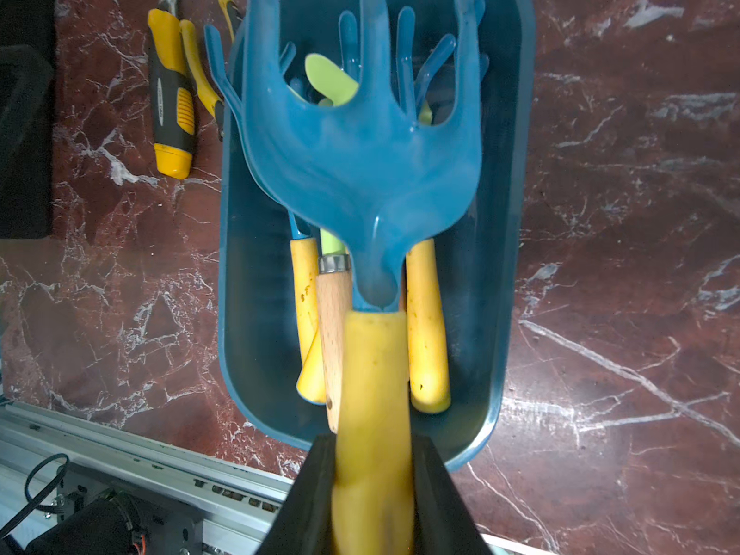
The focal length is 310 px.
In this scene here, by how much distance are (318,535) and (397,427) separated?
2.7 cm

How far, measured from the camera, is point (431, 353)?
0.189m

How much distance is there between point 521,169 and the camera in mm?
136

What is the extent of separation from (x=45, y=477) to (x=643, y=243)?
0.618 m

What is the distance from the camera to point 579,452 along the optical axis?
19.6 cm

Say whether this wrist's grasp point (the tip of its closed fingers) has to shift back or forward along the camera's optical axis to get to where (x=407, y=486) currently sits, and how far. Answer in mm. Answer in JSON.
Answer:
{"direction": "back", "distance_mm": 22}

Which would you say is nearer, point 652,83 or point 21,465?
point 652,83

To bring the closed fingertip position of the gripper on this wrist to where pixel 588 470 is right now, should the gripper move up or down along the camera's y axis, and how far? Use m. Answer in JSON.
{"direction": "down", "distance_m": 0.062}

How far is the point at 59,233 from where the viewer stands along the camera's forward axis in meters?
0.344

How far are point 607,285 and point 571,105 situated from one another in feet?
0.337

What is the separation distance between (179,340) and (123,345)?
0.256ft

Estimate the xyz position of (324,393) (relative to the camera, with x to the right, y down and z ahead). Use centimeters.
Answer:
(-2.8, 6.5, 18.8)

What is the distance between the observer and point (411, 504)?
0.073 meters

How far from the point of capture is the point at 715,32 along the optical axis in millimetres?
163

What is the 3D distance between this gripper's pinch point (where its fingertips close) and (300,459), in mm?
198

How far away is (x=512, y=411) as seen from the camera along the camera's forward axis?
0.679 feet

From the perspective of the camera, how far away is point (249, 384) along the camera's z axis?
0.197 m

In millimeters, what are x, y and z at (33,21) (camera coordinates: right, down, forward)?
(-340, -241, 310)

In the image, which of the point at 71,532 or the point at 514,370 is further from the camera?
the point at 71,532

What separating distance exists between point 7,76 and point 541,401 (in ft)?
1.175

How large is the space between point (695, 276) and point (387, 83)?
0.642 feet

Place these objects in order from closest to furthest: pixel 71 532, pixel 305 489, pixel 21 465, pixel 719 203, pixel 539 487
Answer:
pixel 305 489, pixel 719 203, pixel 539 487, pixel 71 532, pixel 21 465

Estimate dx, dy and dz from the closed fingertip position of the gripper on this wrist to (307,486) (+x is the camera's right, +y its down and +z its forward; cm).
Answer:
(-1.5, -0.4, -2.3)

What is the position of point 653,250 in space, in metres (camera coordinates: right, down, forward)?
(0.161, -0.015, 0.178)

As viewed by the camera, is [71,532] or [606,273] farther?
[71,532]

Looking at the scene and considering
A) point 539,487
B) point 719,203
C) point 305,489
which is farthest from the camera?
point 539,487

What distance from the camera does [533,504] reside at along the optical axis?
0.207m
